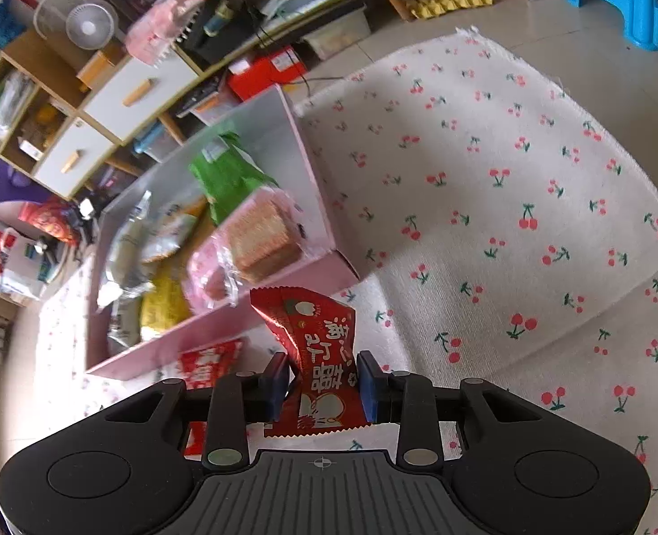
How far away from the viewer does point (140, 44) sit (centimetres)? 67.3
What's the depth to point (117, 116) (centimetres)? 83.4
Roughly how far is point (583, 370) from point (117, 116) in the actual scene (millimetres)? 1198
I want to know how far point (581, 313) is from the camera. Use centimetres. 13.9
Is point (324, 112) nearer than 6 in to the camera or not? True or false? false
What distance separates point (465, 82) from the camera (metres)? 0.228
